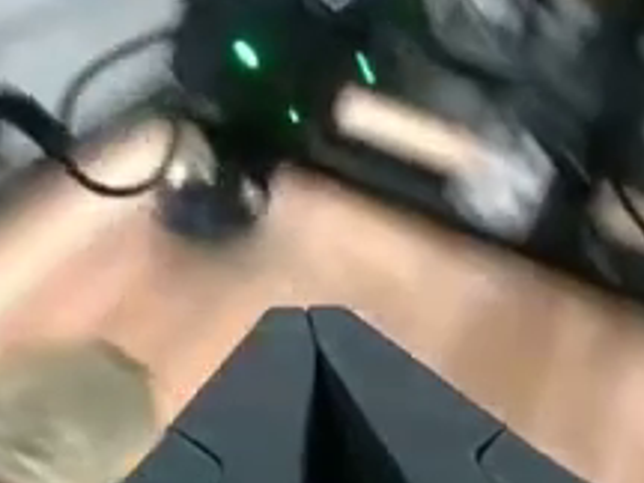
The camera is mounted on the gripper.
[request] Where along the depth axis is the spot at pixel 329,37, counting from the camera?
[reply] 21.0 inches
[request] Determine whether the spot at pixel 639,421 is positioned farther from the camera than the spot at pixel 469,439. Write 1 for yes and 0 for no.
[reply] 1
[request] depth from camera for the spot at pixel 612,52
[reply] 27.1 inches
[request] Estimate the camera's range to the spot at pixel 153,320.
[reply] 25.4 inches
